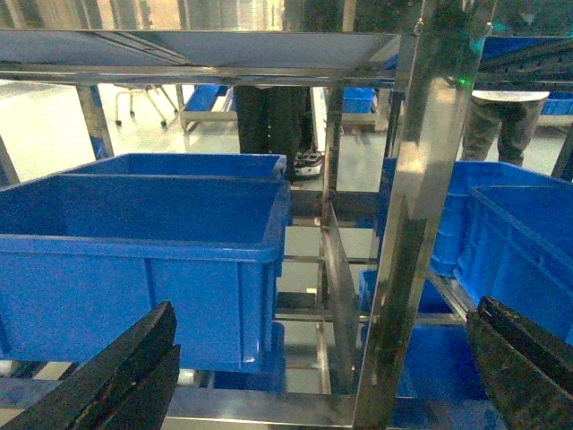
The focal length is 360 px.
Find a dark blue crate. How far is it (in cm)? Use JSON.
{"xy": [227, 160], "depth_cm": 101.3}
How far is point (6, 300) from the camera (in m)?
0.422
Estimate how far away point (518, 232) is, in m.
0.458
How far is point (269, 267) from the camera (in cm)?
39.8
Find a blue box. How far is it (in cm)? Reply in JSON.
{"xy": [122, 264], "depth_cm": 38.7}
